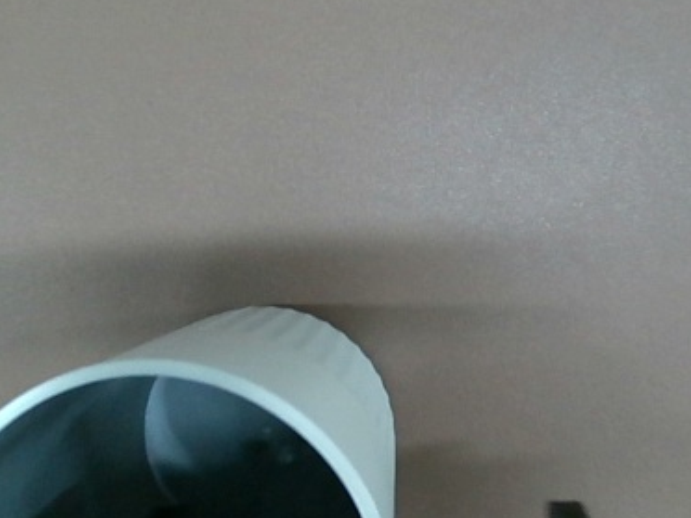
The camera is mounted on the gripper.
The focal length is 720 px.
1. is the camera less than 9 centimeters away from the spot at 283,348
no
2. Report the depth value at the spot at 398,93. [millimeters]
209 millimeters
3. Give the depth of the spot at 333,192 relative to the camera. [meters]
0.213 meters
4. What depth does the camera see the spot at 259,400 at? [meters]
0.137 meters
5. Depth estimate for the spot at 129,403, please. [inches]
8.5 inches
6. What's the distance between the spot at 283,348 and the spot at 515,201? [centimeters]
8.2 centimeters
